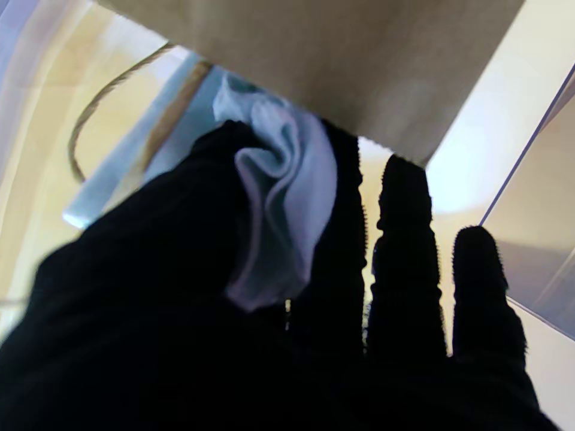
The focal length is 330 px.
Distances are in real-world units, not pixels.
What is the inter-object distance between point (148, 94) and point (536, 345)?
668 mm

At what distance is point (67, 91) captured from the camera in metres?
0.51

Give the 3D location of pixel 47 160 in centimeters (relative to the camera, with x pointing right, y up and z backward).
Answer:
(-36.2, 8.3, -52.1)

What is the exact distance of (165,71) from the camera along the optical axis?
1.605 ft

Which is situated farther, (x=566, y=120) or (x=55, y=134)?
(x=55, y=134)

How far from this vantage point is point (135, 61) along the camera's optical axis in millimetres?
496

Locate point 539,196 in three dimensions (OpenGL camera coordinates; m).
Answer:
(0.345, 0.027, -0.419)

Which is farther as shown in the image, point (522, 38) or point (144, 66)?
point (144, 66)

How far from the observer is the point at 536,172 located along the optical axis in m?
0.42

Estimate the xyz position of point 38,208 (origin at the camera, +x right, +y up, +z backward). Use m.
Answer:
(-0.384, 0.012, -0.535)

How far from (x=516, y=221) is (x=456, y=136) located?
14.7cm

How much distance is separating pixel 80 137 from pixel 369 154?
43.1 cm

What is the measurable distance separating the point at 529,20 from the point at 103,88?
1.963ft

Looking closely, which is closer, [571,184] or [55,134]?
[571,184]

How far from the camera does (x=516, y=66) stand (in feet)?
1.33

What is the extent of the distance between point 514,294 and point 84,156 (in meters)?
0.67

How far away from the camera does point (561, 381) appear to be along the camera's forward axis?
0.43 m

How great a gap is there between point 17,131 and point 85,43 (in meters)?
0.17

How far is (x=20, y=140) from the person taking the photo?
0.52 m

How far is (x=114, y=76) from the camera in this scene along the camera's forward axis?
19.70 inches

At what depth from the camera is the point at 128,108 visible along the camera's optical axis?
499 millimetres
